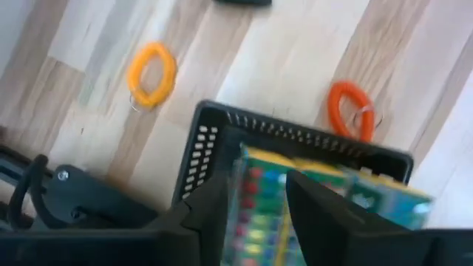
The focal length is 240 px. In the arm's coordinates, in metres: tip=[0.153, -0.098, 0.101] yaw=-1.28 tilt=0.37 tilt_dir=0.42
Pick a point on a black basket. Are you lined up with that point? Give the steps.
Black basket: pixel (227, 125)
Spot straight below the gripper: (259, 171)
Offset right in the picture ≈ -0.026 m
Offset up in the picture ≈ 0.029 m
Picture right, in the arm's axes = (cos(yaw), sin(yaw)) = (cos(-1.28), sin(-1.28)) = (0.287, -0.958)
Picture up, in the arm's axes = (-sin(yaw), cos(yaw)) = (0.958, 0.287)
Move = offset right * picture right + offset up * picture up = -0.026 * (0.287, -0.958) + 0.029 * (0.958, 0.287) = (0.020, 0.033) m
Goal = tip + move = (0.153, -0.098) + (0.020, 0.033) = (0.173, -0.065) m
Distance to move = sqrt(0.020^2 + 0.033^2) = 0.039 m
Lined up (within 0.02 m)? 0.039 >= 0.02, so no
